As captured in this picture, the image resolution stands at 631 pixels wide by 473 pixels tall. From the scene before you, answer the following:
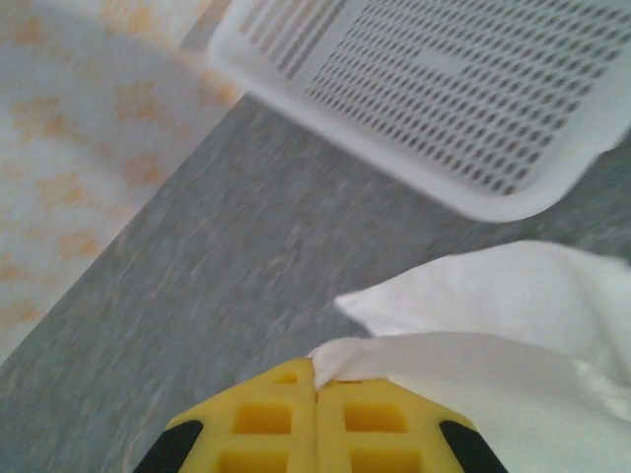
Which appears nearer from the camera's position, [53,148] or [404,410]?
[404,410]

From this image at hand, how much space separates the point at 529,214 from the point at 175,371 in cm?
37.9

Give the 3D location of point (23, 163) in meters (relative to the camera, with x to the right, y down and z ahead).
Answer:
(-0.321, -0.076, 0.414)

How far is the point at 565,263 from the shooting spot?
25.8 centimetres

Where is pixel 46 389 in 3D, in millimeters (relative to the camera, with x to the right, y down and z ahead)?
(-370, 212, 518)

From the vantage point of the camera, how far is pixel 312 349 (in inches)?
13.65

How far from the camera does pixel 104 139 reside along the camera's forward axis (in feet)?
1.45

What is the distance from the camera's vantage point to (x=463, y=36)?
0.36m

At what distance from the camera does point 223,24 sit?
377mm

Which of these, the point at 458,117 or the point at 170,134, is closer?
the point at 458,117

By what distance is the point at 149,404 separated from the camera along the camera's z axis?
42.2cm

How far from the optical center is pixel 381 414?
7.1cm

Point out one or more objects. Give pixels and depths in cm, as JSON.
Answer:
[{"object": "basket", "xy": [473, 89], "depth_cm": 33.6}]

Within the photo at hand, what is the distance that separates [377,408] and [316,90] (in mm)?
405

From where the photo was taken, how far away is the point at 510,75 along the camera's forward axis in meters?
0.32

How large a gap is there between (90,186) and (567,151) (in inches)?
19.52

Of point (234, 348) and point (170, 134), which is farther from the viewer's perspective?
point (170, 134)

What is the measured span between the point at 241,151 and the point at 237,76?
0.434 ft
